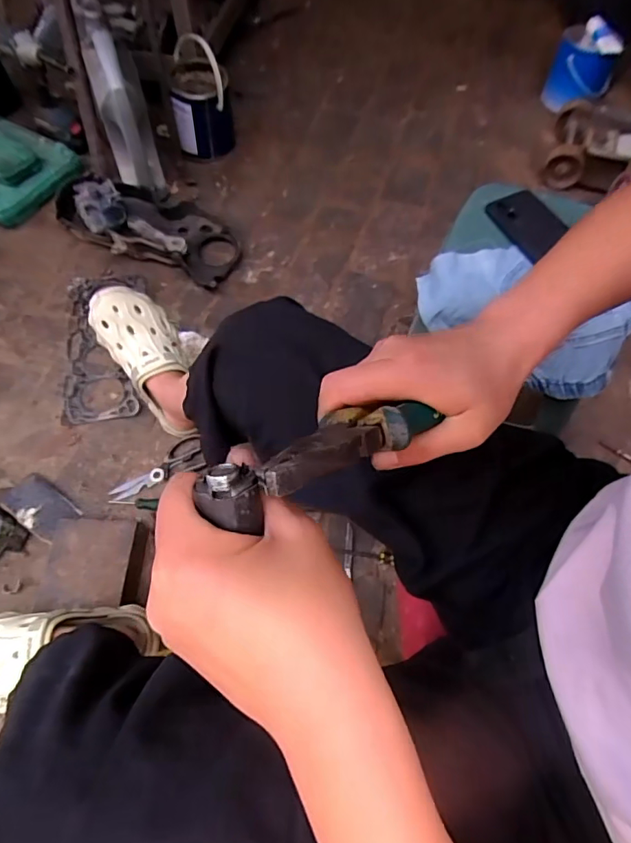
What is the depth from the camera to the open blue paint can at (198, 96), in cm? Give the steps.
Opposite edges: (190, 32), (209, 161)
True size across the view ≈ 29.1 cm
Size in pixels = √((209 − 190)² + (161 − 32)²) = 130 px
Focal length ≈ 500 px
Depth = focal length × true size ÷ size in pixels = 500 × 29.1 ÷ 130 = 111.9 cm
